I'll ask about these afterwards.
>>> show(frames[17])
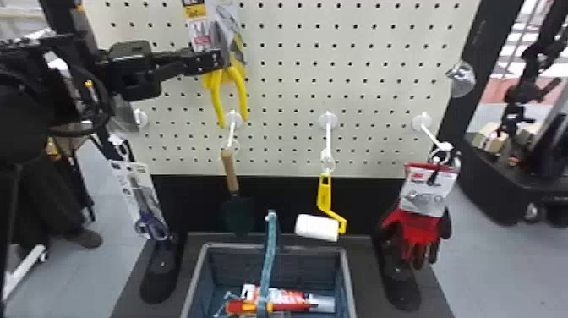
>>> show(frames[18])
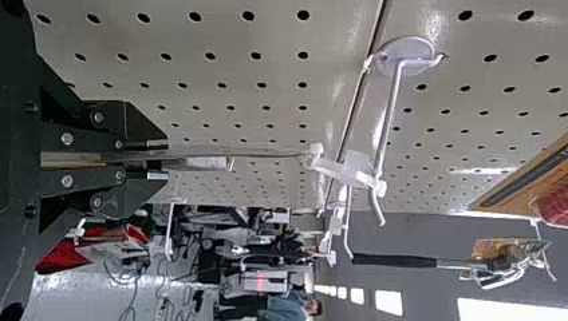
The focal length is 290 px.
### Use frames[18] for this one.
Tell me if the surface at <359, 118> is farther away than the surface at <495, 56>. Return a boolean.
True

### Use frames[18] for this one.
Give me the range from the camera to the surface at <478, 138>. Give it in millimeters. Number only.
260

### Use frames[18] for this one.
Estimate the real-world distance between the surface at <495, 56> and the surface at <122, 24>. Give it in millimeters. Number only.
220

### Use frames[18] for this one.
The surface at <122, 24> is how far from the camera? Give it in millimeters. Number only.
165

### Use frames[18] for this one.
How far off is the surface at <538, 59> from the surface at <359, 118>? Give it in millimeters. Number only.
116

